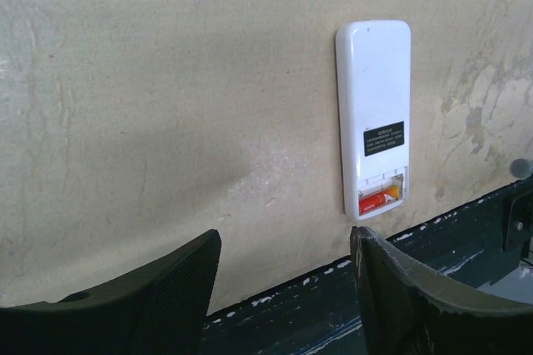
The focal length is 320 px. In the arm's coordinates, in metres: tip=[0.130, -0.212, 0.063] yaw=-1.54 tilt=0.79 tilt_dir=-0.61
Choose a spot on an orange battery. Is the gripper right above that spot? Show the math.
Orange battery: at (387, 195)
Where the gripper would land: (245, 201)
Error right in the picture ≈ 0.106 m
Error up in the picture ≈ -0.008 m
Picture right, in the arm's axes = (cos(yaw), sin(yaw)) = (cos(-1.54), sin(-1.54)) = (0.031, -1.000)
Picture up, in the arm's axes = (-sin(yaw), cos(yaw)) = (1.000, 0.031)
Move = error right × picture right + error up × picture up = 0.106 × (0.031, -1.000) + (-0.008) × (1.000, 0.031) = (-0.005, -0.106) m
Goal = tip + move = (0.130, -0.212) + (-0.005, -0.106) = (0.125, -0.318) m
Length of the move = √((-0.005)² + (-0.106)²) = 0.106 m
Lined up (within 0.02 m)? 0.106 ≥ 0.02, so no
